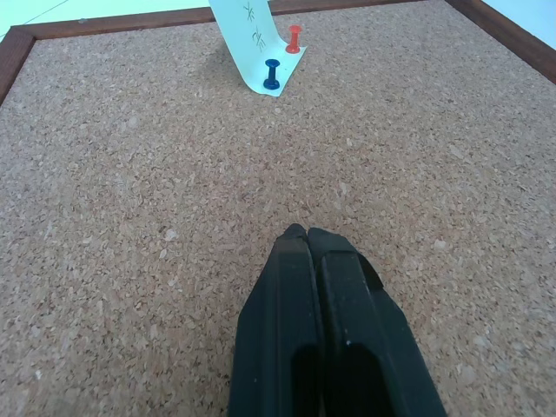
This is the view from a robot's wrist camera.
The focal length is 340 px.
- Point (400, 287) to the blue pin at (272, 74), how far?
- 11.1 cm
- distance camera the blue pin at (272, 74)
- 15.7 cm
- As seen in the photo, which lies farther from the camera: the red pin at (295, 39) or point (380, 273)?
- the red pin at (295, 39)
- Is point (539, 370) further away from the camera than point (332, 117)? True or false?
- false
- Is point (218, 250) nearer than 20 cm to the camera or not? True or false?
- true
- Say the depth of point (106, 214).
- 11.5 cm
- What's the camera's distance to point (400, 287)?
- 9.6 cm
